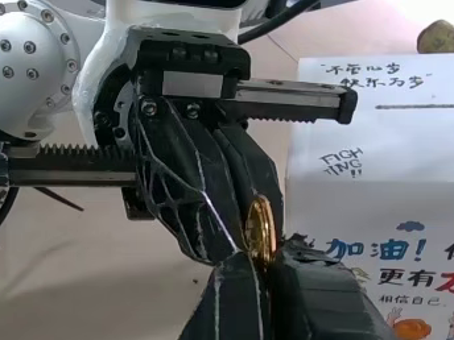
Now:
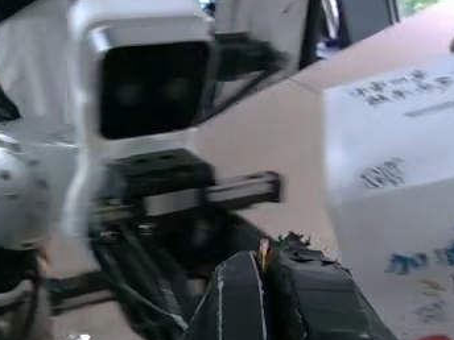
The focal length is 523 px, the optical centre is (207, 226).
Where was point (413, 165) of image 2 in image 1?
[373, 160]
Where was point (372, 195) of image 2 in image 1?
[329, 180]
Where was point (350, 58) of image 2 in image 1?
[320, 21]
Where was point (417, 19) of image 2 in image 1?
out of view
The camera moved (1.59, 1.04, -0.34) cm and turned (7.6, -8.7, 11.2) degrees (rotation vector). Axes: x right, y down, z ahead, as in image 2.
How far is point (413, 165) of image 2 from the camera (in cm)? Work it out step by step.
In image 1: (373, 160)
Lens distortion: small
Without the rotation = (373, 160) rotated by (-7.6, 8.7, -11.2) degrees = (452, 187)
Shift in x = 452 − 413 = 39 px
Pixels from centre = 452 − 207 = 245 px
Depth = (focal length × move right − pixels from centre × move ahead) ÷ shift = (523 × 1.59 − 245 × (-0.34)) ÷ 39 = (831.57 − (-83.3)) ÷ 39 = 914.87 ÷ 39 = 23.5 cm
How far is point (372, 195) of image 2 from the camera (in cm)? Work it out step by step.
In image 1: (329, 180)
Lens distortion: small
Without the rotation = (329, 180) rotated by (-7.6, 8.7, -11.2) degrees = (410, 217)
Shift in x = 410 − 372 = 38 px
Pixels from centre = 410 − 207 = 203 px
Depth = (focal length × move right − pixels from centre × move ahead) ÷ shift = (523 × 1.59 − 203 × (-0.34)) ÷ 38 = (831.57 − (-69.02)) ÷ 38 = 900.59 ÷ 38 = 23.7 cm
